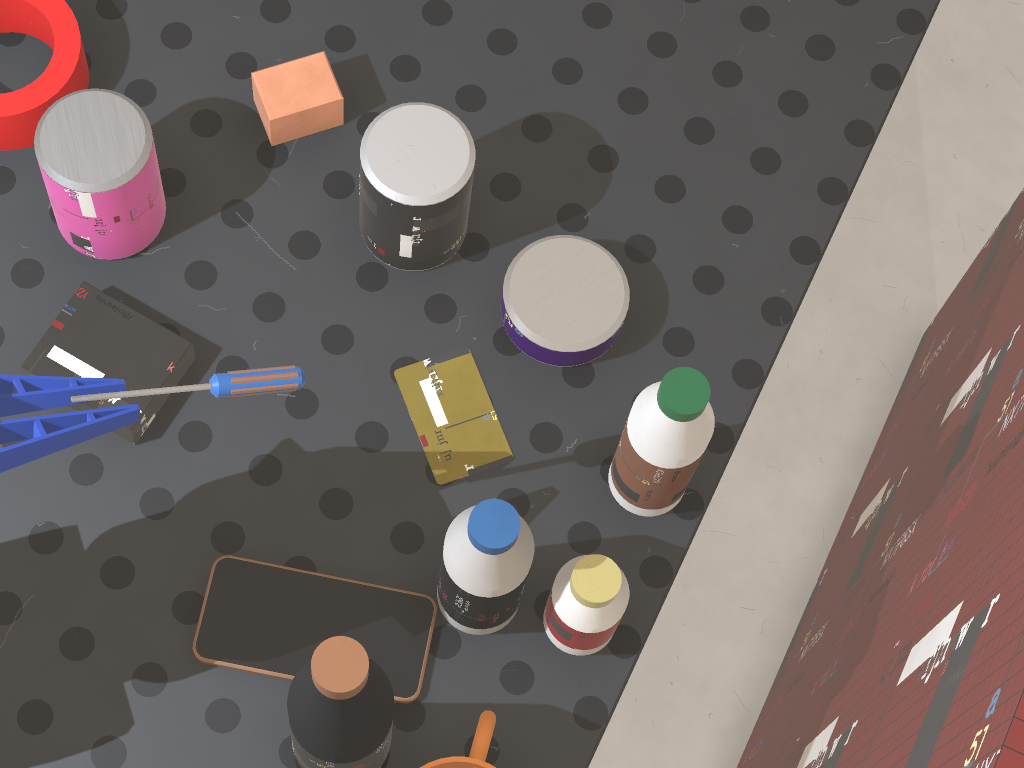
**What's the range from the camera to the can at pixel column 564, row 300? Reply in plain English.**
From the viewpoint of this photo, the can at pixel column 564, row 300 is 1.36 m away.

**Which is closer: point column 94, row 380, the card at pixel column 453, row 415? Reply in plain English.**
Between the card at pixel column 453, row 415 and point column 94, row 380, the nearer to the camera turns out to be point column 94, row 380.

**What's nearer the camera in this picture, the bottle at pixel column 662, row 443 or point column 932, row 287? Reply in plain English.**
Depth-wise, of the bottle at pixel column 662, row 443 and point column 932, row 287, the nearer is the bottle at pixel column 662, row 443.

